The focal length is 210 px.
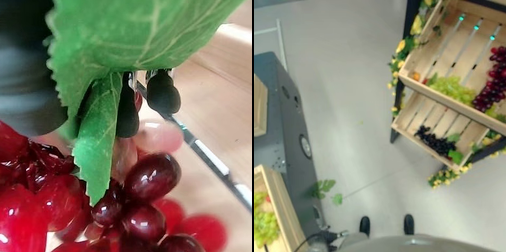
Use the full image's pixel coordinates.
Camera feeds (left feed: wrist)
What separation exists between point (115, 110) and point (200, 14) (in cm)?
4.2

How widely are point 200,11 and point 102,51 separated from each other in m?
0.032

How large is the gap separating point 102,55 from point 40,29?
2.1 centimetres

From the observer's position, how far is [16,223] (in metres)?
0.077

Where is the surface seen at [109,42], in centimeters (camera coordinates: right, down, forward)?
(-0.5, -2.4, 5.9)

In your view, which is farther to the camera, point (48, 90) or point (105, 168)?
point (105, 168)

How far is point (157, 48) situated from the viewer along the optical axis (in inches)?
2.87

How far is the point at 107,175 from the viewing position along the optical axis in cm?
8.7

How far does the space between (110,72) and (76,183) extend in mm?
58

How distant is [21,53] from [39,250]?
0.077 meters

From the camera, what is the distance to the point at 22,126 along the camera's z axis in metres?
0.064

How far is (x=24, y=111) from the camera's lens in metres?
0.057

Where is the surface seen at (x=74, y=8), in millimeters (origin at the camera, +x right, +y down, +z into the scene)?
(-12, -26, 45)

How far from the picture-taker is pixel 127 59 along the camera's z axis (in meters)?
0.072

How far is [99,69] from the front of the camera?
0.071 m

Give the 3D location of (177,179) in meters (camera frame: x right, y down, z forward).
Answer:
(0.027, 0.029, 0.118)

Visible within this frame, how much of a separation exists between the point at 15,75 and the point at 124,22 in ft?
0.103

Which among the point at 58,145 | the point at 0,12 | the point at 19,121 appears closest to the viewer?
the point at 0,12

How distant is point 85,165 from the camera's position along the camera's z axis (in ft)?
0.256

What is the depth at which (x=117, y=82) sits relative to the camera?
86 mm

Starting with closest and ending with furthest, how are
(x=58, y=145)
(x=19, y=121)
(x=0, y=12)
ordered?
(x=0, y=12) < (x=19, y=121) < (x=58, y=145)

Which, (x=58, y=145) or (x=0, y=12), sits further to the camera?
(x=58, y=145)

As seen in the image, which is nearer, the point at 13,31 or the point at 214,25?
the point at 13,31
